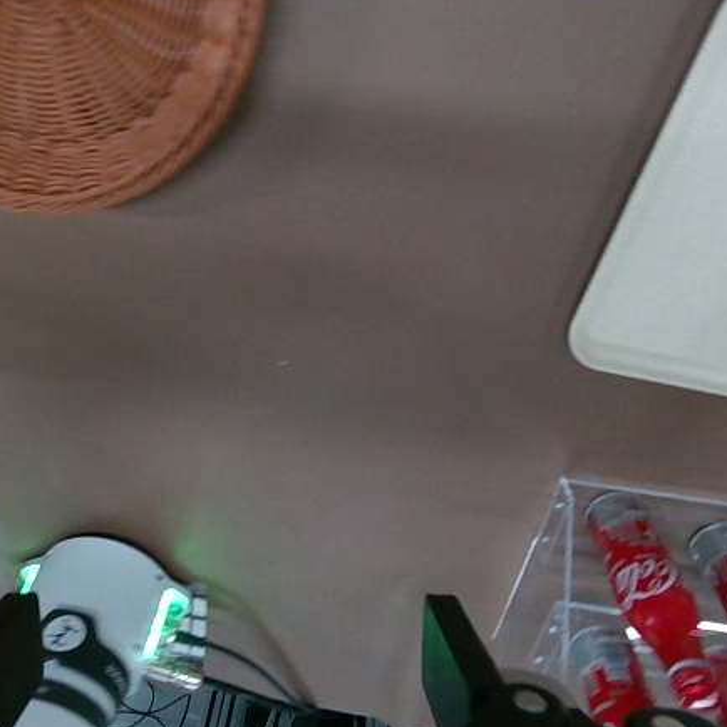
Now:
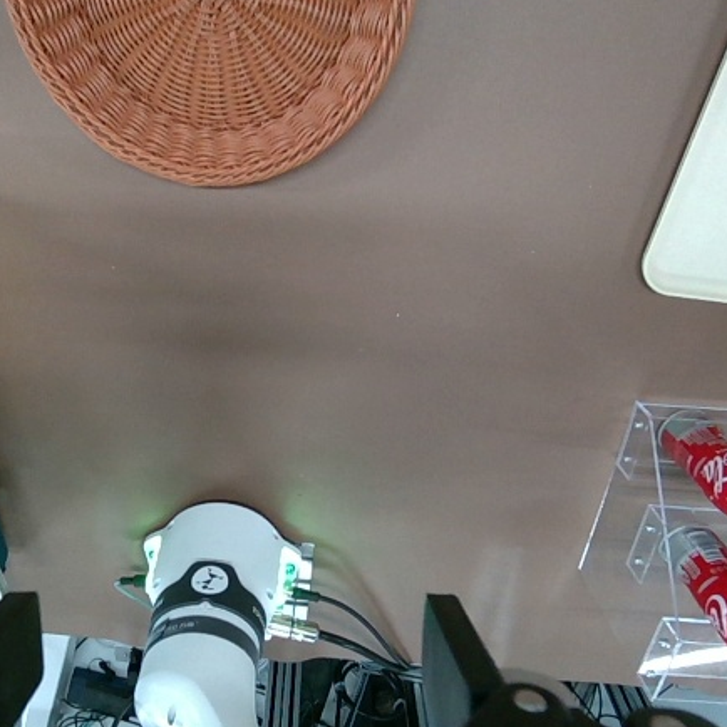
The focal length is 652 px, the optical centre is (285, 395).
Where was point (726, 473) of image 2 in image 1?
[639, 588]
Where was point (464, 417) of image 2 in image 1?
[364, 476]
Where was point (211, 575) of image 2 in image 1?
[66, 627]
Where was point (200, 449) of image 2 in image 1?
[75, 481]
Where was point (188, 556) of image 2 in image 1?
[51, 599]
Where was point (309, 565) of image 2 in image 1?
[203, 603]
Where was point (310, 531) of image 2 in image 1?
[202, 572]
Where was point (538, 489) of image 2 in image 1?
[448, 556]
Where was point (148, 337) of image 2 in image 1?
[6, 362]
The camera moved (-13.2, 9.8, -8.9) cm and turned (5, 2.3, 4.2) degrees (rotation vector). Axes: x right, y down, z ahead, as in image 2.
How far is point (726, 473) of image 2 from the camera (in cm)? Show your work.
In image 1: (639, 588)
Lens distortion: small
With the camera's turn undone = (639, 588) rotated by (-5, -2.3, -4.2) degrees = (630, 621)
Disparity in y = 621 − 473 = 148 px
Pixels from centre = 621 − 395 = 226 px
Depth = (focal length × move down − pixels from centre × move ahead) ÷ disparity = (652 × 9.8 − 226 × (-8.9)) ÷ 148 = (6389.6 − (-2011.4)) ÷ 148 = 8401 ÷ 148 = 56.8 cm
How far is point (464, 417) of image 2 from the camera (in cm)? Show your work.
In image 1: (364, 476)
Lens distortion: small
With the camera's turn undone = (364, 476) rotated by (-5, -2.3, -4.2) degrees = (346, 529)
Disparity in x = 346 − 464 = -118 px
Pixels from centre = 346 − 285 = 61 px
Depth = (focal length × move right − pixels from centre × move ahead) ÷ disparity = (652 × (-13.2) − 61 × (-8.9)) ÷ (-118) = (-8606.4 − (-542.9)) ÷ (-118) = -8063.5 ÷ (-118) = 68.3 cm
